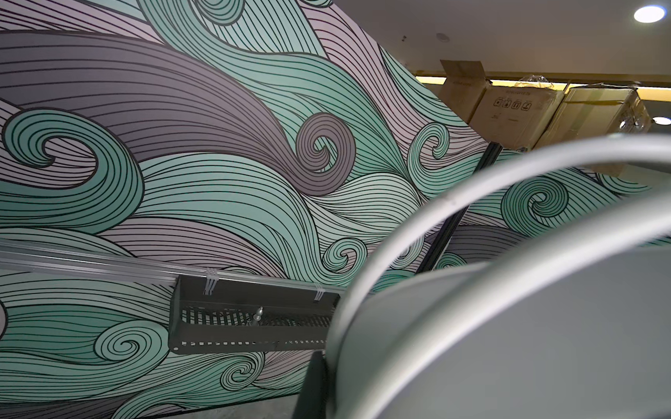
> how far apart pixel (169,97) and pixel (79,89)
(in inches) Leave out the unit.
4.4
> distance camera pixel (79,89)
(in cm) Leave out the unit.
36.9
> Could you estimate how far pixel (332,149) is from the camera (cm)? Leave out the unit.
59.5
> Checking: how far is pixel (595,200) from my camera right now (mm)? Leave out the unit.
634
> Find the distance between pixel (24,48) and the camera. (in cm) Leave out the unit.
33.1
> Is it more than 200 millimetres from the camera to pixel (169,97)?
yep
